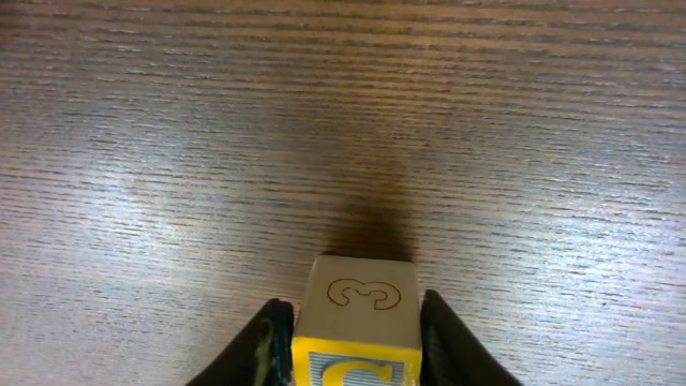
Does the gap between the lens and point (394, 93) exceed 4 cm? Yes.
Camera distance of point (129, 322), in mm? 134 mm.
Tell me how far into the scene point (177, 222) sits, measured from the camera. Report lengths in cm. 10.7 cm.
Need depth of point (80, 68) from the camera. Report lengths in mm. 88 mm.
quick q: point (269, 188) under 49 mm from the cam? No.
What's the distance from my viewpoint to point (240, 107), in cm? 8.7 cm.
